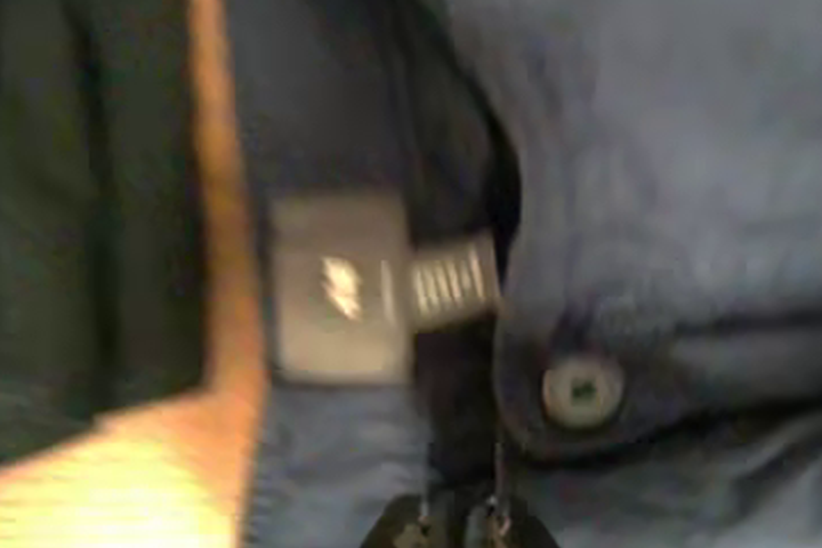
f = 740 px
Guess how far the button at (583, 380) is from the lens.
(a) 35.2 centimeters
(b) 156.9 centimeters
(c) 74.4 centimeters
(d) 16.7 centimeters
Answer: (d)
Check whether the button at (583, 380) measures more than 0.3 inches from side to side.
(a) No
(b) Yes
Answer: (b)
